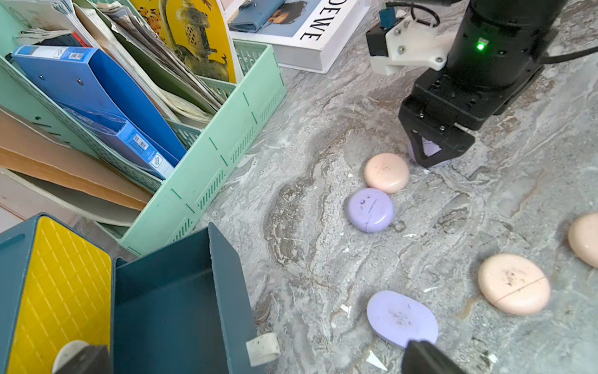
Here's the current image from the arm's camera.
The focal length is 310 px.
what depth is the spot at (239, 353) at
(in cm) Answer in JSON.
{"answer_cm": 20.6}

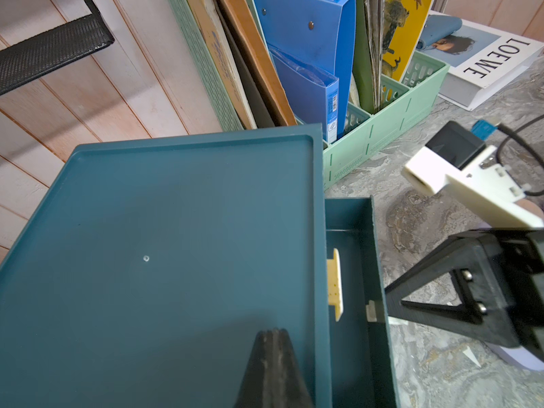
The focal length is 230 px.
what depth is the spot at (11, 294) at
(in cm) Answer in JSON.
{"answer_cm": 13.6}

